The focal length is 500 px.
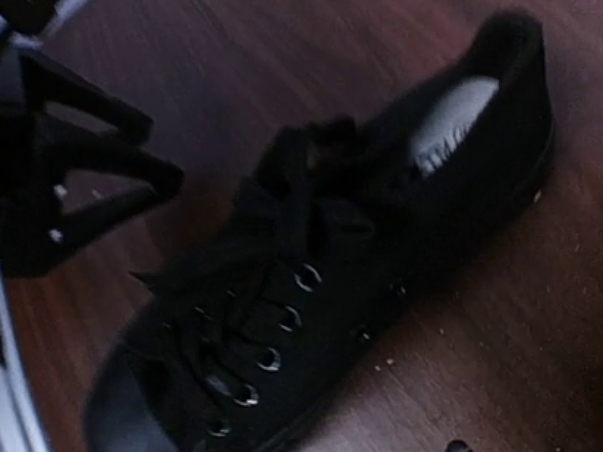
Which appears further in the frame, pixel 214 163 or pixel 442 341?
pixel 214 163

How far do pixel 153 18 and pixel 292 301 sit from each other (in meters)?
0.263

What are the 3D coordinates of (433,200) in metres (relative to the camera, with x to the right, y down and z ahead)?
(0.044, -0.008, 0.161)

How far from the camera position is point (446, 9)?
24.6 cm

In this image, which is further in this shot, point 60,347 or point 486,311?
point 60,347

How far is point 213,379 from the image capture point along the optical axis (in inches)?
6.99

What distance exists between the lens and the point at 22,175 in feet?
0.544

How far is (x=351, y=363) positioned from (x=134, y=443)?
0.094 metres

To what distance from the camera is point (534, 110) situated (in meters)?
0.163

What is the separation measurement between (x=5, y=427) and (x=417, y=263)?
11.02 inches

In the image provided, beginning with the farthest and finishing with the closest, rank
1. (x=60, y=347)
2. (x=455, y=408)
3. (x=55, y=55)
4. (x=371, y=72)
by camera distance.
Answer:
(x=55, y=55) > (x=60, y=347) > (x=371, y=72) > (x=455, y=408)

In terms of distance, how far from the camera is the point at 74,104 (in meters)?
0.217

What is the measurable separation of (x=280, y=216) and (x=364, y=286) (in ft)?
0.122

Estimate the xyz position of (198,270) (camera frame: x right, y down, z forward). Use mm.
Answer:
(-37, 16, 179)

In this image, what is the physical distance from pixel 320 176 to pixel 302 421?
9.4cm

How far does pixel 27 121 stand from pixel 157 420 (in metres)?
0.124

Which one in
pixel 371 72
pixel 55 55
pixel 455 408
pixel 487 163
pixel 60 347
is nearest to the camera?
pixel 487 163

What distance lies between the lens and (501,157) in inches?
6.46

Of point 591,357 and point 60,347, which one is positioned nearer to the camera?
point 591,357

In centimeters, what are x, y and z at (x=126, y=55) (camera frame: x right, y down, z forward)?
(-12.7, -12.2, 33.1)

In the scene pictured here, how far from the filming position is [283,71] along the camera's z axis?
0.272 meters

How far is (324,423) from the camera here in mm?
203

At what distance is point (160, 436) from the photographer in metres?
0.179
